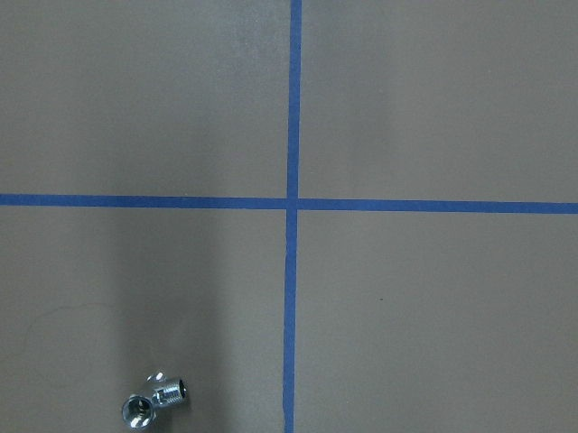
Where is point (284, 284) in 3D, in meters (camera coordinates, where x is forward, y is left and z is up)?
(0.372, 0.004, -0.062)

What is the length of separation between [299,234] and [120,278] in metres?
0.162

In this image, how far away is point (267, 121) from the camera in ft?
1.219

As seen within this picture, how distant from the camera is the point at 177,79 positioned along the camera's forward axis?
0.369m

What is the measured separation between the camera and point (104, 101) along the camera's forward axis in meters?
0.366

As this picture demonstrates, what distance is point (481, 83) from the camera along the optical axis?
37.9 centimetres

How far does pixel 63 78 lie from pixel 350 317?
0.331 meters

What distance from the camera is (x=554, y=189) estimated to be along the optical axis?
15.02 inches

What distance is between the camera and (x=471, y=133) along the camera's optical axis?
378 mm

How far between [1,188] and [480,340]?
0.448 m

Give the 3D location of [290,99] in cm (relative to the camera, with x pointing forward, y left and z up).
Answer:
(37.2, -0.1, 10.3)

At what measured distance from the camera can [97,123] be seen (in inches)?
14.41

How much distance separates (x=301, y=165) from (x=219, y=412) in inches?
9.13

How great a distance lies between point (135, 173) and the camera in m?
0.367

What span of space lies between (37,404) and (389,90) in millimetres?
418

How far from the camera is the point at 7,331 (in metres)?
0.363

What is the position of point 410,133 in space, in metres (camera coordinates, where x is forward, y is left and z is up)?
(0.376, -0.109, 0.074)

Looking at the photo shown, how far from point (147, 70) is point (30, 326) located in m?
0.247
